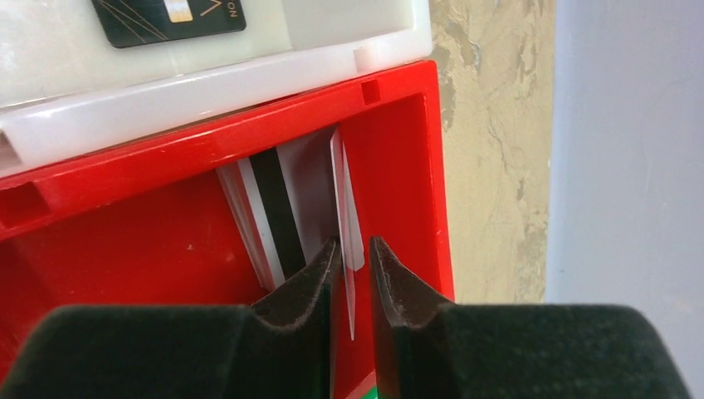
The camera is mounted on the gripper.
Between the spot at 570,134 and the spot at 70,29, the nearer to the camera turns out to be the spot at 70,29.
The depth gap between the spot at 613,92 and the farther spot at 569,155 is six centimetres.
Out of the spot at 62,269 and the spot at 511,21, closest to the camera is the spot at 62,269.
